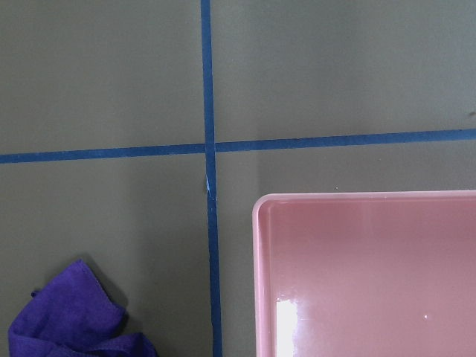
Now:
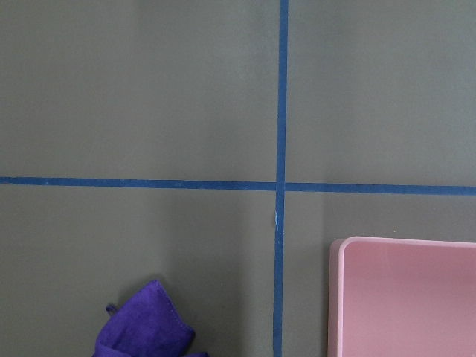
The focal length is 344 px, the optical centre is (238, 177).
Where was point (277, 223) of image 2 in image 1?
[208, 188]
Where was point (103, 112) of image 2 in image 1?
[10, 80]
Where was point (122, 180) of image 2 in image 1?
[37, 153]
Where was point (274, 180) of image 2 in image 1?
[203, 141]
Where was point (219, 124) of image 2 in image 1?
[138, 83]
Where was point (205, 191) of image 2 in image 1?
[128, 159]
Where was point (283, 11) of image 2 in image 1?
out of view
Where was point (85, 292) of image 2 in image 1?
[8, 278]
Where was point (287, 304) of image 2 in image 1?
[224, 275]
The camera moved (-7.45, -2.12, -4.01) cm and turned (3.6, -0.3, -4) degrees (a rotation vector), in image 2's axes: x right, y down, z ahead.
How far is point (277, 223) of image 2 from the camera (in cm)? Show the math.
Match in image 1: (208, 188)
Lens distortion: small
Corrected for the turn = (208, 188) rotated by (-3.6, 0.3, 4) degrees = (208, 208)
Parallax in x = 208 - 277 = -69 px
Pixels from centre = 208 - 238 = -30 px
Depth = (focal length · move right - pixels from centre · move ahead) / parallax = (344 · (-7.45) - (-30) · (-4.01)) / (-69) = (-2562.8 - 120.3) / (-69) = -2683.1 / (-69) = 38.9 cm
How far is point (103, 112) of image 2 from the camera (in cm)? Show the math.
Match in image 1: (10, 80)
Lens distortion: small
Corrected for the turn = (10, 80) rotated by (-3.6, 0.3, 4) degrees = (23, 88)
Parallax in x = 23 - 103 = -80 px
Pixels from centre = 23 - 238 = -215 px
Depth = (focal length · move right - pixels from centre · move ahead) / parallax = (344 · (-7.45) - (-215) · (-4.01)) / (-80) = (-2562.8 - 862.15) / (-80) = -3424.95 / (-80) = 42.8 cm
